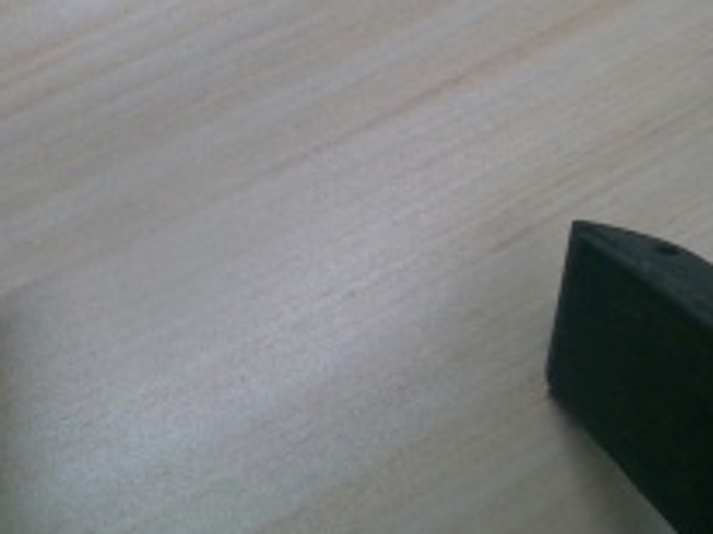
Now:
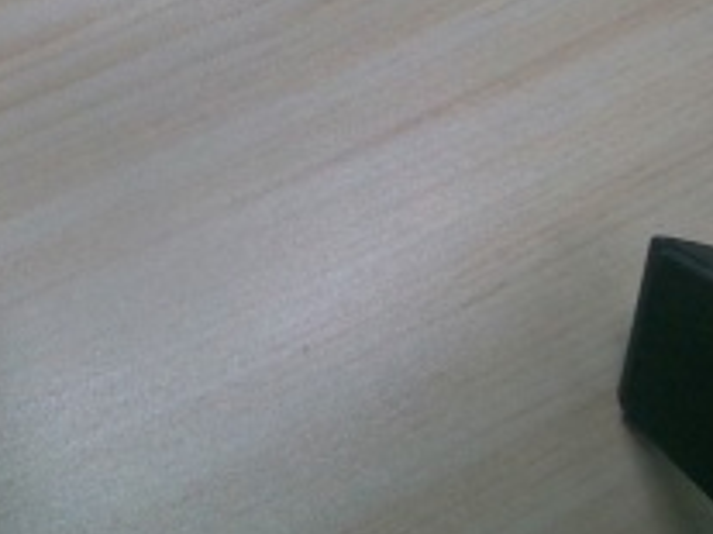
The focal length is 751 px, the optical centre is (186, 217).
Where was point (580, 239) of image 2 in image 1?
[593, 189]
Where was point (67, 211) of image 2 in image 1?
[121, 181]
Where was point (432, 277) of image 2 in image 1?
[461, 227]
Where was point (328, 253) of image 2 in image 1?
[365, 209]
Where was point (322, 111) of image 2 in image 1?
[349, 85]
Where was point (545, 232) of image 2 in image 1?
[562, 184]
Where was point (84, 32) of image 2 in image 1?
[125, 21]
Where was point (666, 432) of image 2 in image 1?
on the gripper
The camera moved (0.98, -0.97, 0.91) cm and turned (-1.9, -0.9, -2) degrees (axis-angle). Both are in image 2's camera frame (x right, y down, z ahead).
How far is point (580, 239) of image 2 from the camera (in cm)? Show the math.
In image 1: (593, 189)
Lens distortion: small
Without the rotation = (593, 189) rotated by (1.9, 0.9, 2) degrees = (610, 178)
Disparity in y = 178 - 239 = -61 px
Pixels from centre = 178 - 217 = -39 px
Depth = (focal length · move down - pixels from centre · move ahead) / disparity = (751 · (-0.97) - (-39) · 0.91) / (-61) = (-728.47 - (-35.49)) / (-61) = -692.98 / (-61) = 11.4 cm
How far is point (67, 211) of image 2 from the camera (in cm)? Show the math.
In image 1: (121, 181)
Lens distortion: small
Without the rotation = (121, 181) rotated by (1.9, 0.9, 2) degrees = (134, 154)
Disparity in x = 134 - 67 = 67 px
Pixels from centre = 134 - 186 = -52 px
Depth = (focal length · move right - pixels from centre · move ahead) / disparity = (751 · 0.98 - (-52) · 0.91) / 67 = (735.98 - (-47.32)) / 67 = 783.3 / 67 = 11.7 cm
